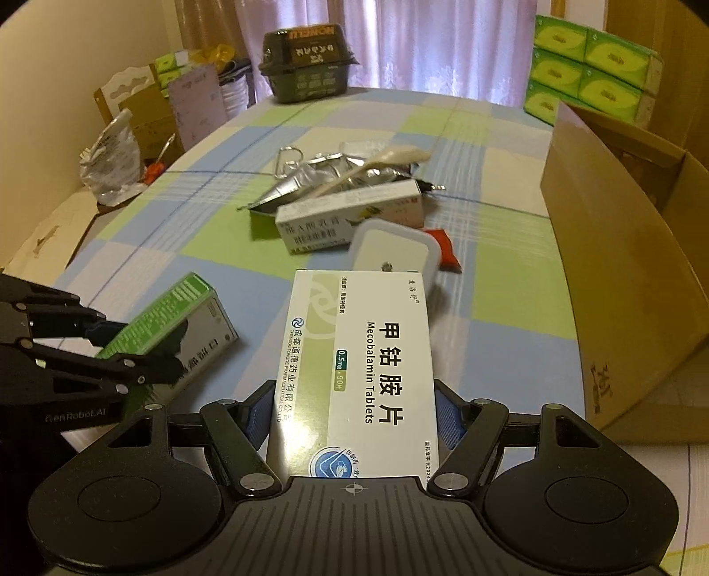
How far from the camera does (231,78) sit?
1191 millimetres

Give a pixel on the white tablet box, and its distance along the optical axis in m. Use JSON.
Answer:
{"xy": [354, 376], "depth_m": 0.130}

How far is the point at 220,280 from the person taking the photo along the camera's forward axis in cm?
28.5

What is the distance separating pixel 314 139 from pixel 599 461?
52.6 cm

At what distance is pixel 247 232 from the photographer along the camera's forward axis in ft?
1.07

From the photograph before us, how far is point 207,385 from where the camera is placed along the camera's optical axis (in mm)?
217

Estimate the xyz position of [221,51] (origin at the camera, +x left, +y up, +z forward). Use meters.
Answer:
(0.630, 1.229, 1.156)

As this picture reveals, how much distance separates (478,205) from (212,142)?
1.541ft

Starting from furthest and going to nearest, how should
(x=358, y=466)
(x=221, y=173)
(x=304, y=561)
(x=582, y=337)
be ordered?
1. (x=221, y=173)
2. (x=582, y=337)
3. (x=358, y=466)
4. (x=304, y=561)

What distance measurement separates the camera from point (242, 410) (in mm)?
100

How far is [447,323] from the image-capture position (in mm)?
242

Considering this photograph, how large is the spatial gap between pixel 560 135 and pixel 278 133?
1.427 ft

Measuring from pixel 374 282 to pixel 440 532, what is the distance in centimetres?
12.6

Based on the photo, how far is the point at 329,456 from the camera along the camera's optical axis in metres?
0.11

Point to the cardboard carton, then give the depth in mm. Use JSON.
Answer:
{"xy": [629, 284], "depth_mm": 149}

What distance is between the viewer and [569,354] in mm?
215

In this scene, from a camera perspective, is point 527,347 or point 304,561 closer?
point 304,561

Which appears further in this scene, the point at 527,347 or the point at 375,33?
the point at 375,33

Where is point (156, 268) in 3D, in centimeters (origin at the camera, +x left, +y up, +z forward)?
(20.5, 3.9, 30.3)
